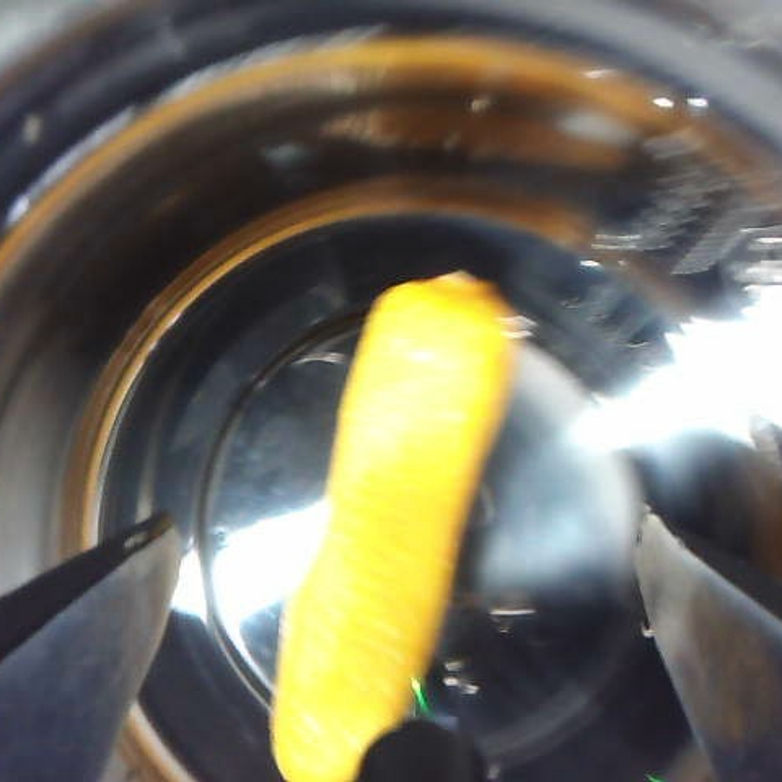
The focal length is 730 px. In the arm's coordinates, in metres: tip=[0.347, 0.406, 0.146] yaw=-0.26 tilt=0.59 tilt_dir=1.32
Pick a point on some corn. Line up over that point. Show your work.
Corn: pixel (393, 540)
Spot straight below the gripper: (407, 534)
Offset right in the image ≈ -0.003 m
Offset up in the image ≈ -0.002 m
Image right, in the arm's axes = (cos(yaw), sin(yaw)) = (cos(-0.26), sin(-0.26)) = (0.966, -0.257)
Image up, in the arm's axes = (-sin(yaw), cos(yaw)) = (0.257, 0.966)
Move = offset right * image right + offset up * image up = -0.003 * (0.966, -0.257) + (-0.002) * (0.257, 0.966) = (-0.003, -0.001) m
Target = tip + move = (0.347, 0.406) + (-0.003, -0.001) = (0.344, 0.405) m
Distance to move = sqrt((-0.003)^2 + (-0.001)^2) = 0.003 m
Lined up already (within 0.02 m)? 0.003 < 0.02, so yes
